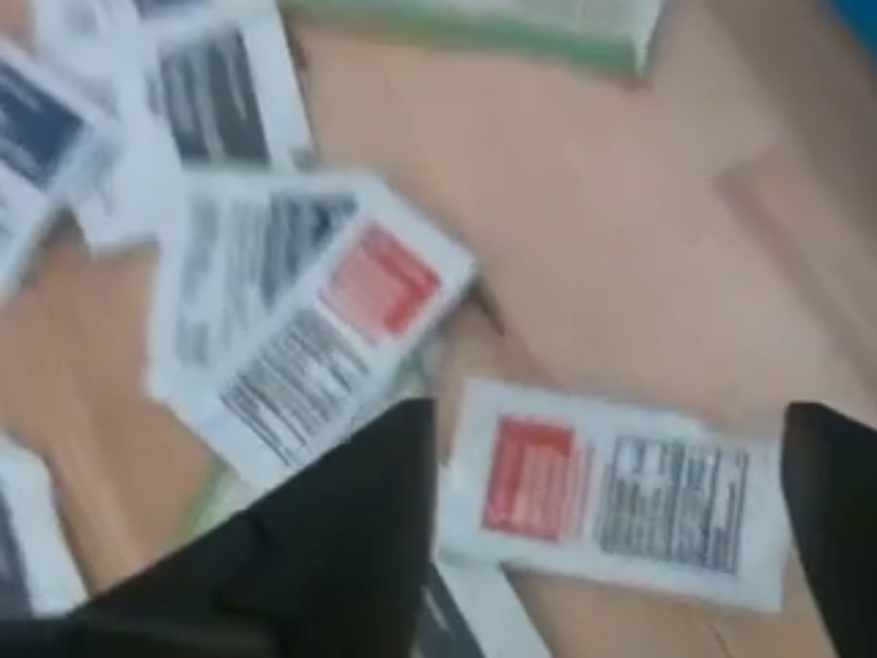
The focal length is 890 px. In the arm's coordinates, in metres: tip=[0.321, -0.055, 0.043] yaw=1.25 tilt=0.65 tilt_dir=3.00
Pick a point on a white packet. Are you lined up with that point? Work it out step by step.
White packet: pixel (596, 489)
Spot straight below the gripper: (623, 470)
Offset right in the picture ~ -0.005 m
Offset up in the picture ~ -0.004 m
Picture right, in the arm's axes = (cos(yaw), sin(yaw)) = (cos(1.25), sin(1.25)) = (0.315, 0.949)
Picture up, in the arm's axes = (-sin(yaw), cos(yaw)) = (-0.949, 0.315)
Move = offset right * picture right + offset up * picture up = -0.005 * (0.315, 0.949) + (-0.004) * (-0.949, 0.315) = (0.002, -0.006) m
Goal = tip + move = (0.321, -0.055) + (0.002, -0.006) = (0.323, -0.061) m
Distance to move = sqrt(0.002**2 + (-0.006)**2) = 0.006 m
Lined up (within 0.02 m)? 0.006 < 0.02, so yes
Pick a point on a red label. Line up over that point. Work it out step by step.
Red label: pixel (382, 289)
Spot straight below the gripper: (623, 470)
Offset right in the picture ~ -0.047 m
Offset up in the picture ~ 0.037 m
Picture right, in the arm's axes = (cos(yaw), sin(yaw)) = (cos(1.25), sin(1.25)) = (0.315, 0.949)
Picture up, in the arm's axes = (-sin(yaw), cos(yaw)) = (-0.949, 0.315)
Move = offset right * picture right + offset up * picture up = -0.047 * (0.315, 0.949) + 0.037 * (-0.949, 0.315) = (-0.050, -0.033) m
Goal = tip + move = (0.321, -0.055) + (-0.050, -0.033) = (0.271, -0.088) m
Distance to move = sqrt((-0.050)**2 + (-0.033)**2) = 0.060 m
Lined up before moving (within 0.02 m)? 0.060 >= 0.02, so no
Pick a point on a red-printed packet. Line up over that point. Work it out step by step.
Red-printed packet: pixel (311, 366)
Spot straight below the gripper: (623, 470)
Offset right in the picture ~ -0.061 m
Offset up in the picture ~ 0.021 m
Picture right, in the arm's axes = (cos(yaw), sin(yaw)) = (cos(1.25), sin(1.25)) = (0.315, 0.949)
Picture up, in the arm's axes = (-sin(yaw), cos(yaw)) = (-0.949, 0.315)
Move = offset right * picture right + offset up * picture up = -0.061 * (0.315, 0.949) + 0.021 * (-0.949, 0.315) = (-0.039, -0.051) m
Goal = tip + move = (0.321, -0.055) + (-0.039, -0.051) = (0.282, -0.106) m
Distance to move = sqrt((-0.039)**2 + (-0.051)**2) = 0.064 m
Lined up before moving (within 0.02 m)? 0.064 >= 0.02, so no
